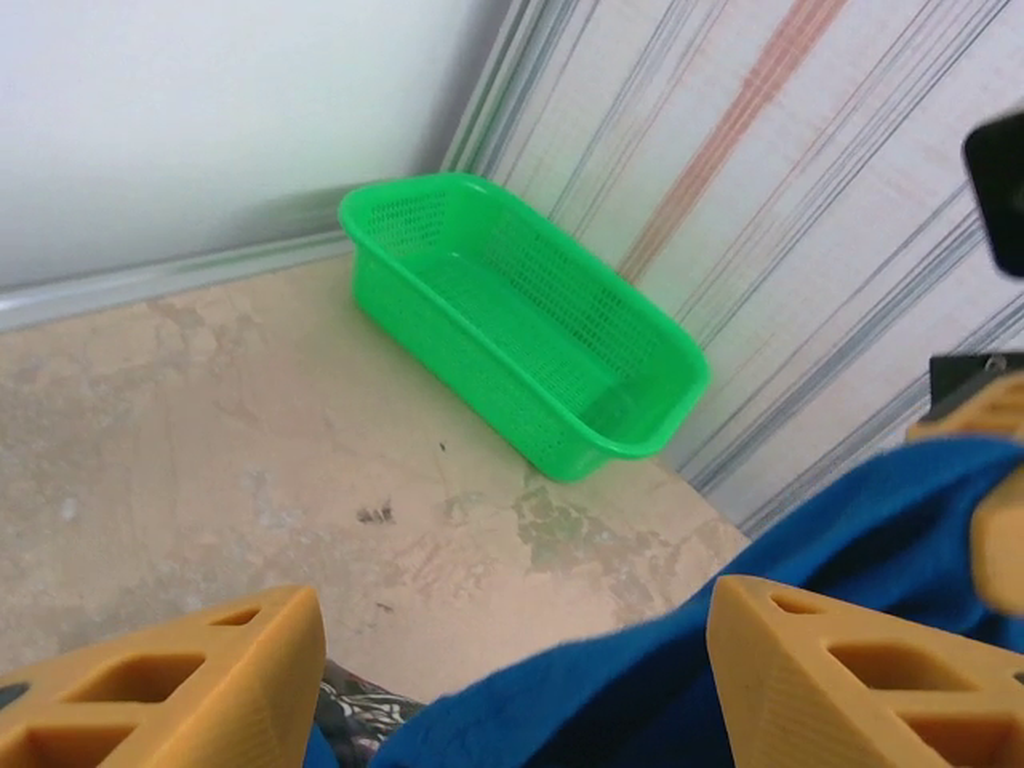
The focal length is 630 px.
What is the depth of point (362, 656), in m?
0.40
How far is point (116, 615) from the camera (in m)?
0.35
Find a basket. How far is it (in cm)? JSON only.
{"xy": [528, 320], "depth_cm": 75.1}
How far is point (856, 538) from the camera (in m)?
0.10
